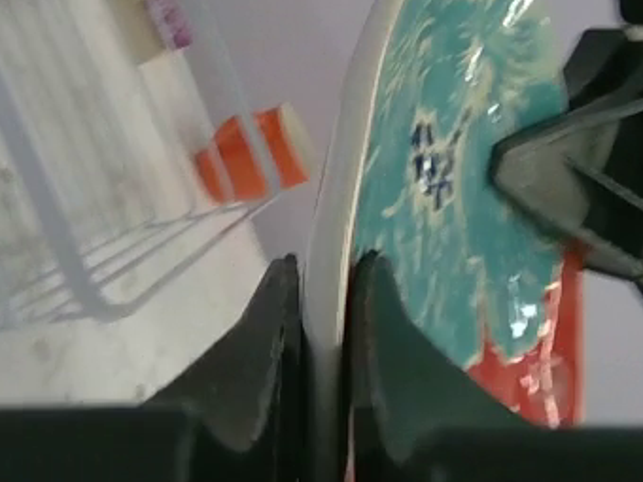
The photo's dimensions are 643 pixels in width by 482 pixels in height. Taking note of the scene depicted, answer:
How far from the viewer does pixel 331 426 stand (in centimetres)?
9.8

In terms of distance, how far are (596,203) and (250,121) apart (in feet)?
1.511

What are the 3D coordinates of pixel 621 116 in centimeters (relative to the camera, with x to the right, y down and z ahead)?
(10.8, -4.5, 26.2)

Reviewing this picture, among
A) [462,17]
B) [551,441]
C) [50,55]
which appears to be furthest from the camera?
[50,55]

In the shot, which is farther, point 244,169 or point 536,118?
point 244,169

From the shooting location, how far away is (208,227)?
72.4 centimetres

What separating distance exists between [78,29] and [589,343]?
0.640m

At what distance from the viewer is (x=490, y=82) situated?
0.215m

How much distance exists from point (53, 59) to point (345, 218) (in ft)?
1.622

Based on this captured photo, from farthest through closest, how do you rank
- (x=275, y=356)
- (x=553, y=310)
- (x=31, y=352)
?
1. (x=31, y=352)
2. (x=553, y=310)
3. (x=275, y=356)

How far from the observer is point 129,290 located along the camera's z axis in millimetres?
537

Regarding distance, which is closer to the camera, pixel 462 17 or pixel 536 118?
pixel 462 17

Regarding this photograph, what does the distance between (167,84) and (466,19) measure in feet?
1.989

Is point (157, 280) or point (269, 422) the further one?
point (157, 280)

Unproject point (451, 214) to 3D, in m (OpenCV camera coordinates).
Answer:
(0.036, -0.008, 0.203)

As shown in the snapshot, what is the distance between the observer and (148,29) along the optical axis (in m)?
0.683

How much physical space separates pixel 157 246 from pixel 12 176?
0.541ft

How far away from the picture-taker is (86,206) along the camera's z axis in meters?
0.519

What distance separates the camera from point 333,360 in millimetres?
104

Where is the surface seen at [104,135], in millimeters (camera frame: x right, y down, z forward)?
(-171, -84, 584)

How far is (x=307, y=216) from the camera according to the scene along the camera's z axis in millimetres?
894

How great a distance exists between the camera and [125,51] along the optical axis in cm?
68.0

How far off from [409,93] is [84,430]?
5.80 inches
